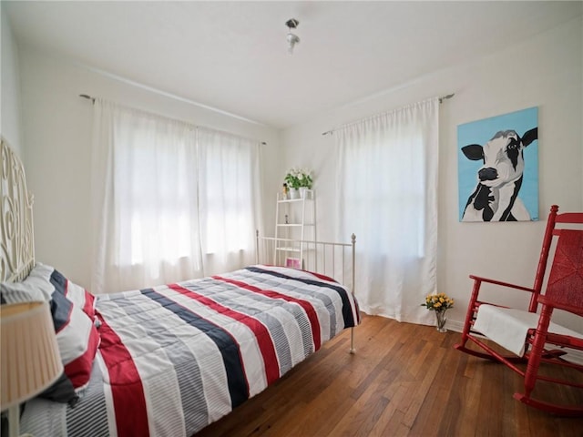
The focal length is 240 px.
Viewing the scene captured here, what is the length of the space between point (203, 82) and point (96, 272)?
2.18m

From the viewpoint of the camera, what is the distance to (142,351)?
1.07 m

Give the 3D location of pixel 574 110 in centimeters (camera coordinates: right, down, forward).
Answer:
(219, -83, 184)

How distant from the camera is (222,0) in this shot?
5.22ft

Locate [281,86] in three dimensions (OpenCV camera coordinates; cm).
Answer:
(-12, -147, 265)

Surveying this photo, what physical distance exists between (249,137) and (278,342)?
297cm

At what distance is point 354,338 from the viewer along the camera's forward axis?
7.54 feet

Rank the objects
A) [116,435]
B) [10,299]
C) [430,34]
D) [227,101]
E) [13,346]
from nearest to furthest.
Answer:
[13,346] → [10,299] → [116,435] → [430,34] → [227,101]

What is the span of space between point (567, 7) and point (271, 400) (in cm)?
340

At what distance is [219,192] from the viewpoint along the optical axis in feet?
10.3

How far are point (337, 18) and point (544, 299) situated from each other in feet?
7.42

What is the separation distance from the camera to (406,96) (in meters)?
2.66

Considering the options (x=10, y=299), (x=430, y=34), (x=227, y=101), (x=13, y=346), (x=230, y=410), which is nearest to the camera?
(x=13, y=346)

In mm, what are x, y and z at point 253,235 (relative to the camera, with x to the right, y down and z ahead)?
(-559, 249, 3527)

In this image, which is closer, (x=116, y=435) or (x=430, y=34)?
(x=116, y=435)

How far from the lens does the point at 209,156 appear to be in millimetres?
3080

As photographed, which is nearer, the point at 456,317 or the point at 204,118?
the point at 456,317

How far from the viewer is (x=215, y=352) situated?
1.13m

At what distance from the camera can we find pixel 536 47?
6.51 ft

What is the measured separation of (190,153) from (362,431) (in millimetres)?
2986

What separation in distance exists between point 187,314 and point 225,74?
7.42 ft

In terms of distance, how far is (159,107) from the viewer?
2.73 metres

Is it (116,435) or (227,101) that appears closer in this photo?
(116,435)
